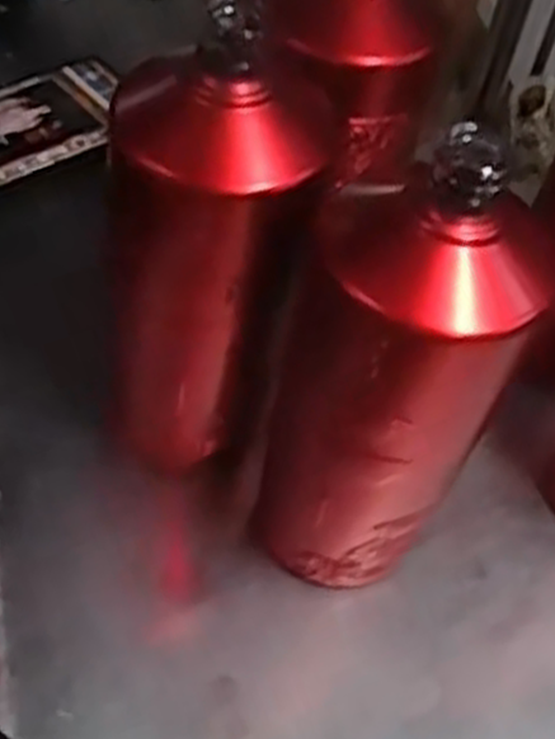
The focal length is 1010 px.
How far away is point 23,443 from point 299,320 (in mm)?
173

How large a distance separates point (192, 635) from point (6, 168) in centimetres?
30.6

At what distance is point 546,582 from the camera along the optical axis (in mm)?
485

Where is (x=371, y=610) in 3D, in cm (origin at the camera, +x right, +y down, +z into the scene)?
(4.3, 11.0, 45.9)

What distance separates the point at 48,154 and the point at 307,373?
0.932 ft

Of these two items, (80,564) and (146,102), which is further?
(80,564)

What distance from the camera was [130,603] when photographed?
0.44m

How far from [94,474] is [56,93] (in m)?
0.28

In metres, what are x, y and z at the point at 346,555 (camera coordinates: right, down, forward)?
(0.029, 0.080, 0.430)

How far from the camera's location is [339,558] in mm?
433

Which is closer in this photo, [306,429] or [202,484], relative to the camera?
[306,429]

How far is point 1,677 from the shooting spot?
1.312 ft

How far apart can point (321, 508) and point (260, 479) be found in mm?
43

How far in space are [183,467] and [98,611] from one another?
85 millimetres

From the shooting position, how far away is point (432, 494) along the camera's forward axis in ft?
1.32

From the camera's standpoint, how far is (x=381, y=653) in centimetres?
44.4

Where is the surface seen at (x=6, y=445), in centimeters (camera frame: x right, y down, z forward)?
(-13.4, 3.7, 49.0)

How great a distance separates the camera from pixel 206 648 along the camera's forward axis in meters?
0.43

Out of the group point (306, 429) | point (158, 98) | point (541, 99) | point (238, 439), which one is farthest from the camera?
point (541, 99)

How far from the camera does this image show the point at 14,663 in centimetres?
40.5

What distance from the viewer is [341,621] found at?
0.45 m

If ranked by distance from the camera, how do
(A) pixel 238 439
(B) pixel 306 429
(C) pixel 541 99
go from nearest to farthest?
1. (B) pixel 306 429
2. (A) pixel 238 439
3. (C) pixel 541 99

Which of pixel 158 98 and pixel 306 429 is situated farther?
pixel 306 429
